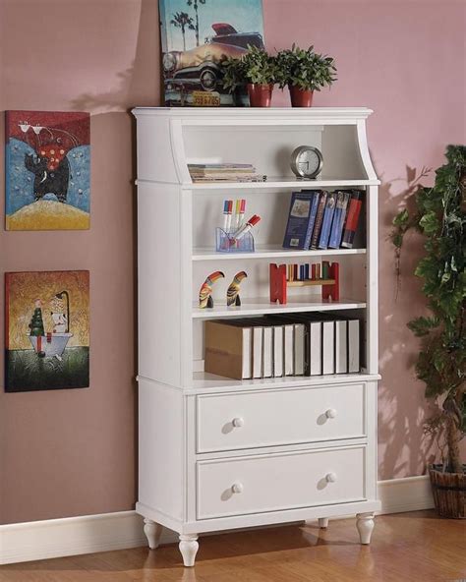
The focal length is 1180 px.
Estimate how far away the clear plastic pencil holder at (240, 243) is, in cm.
448.8
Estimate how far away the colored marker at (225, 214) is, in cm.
453.9
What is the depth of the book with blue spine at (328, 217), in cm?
455.9
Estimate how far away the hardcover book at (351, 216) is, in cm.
459.4
